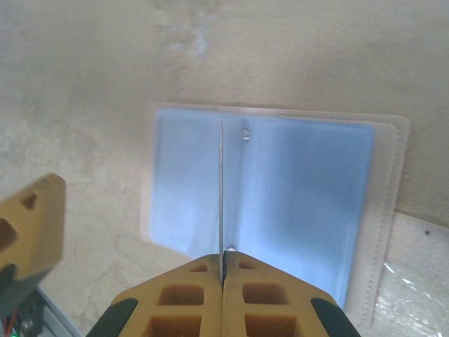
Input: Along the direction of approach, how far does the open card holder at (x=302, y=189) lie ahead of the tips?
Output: Roughly 2.1 inches.
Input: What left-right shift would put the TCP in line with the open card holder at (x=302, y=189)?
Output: 1.6 inches right.
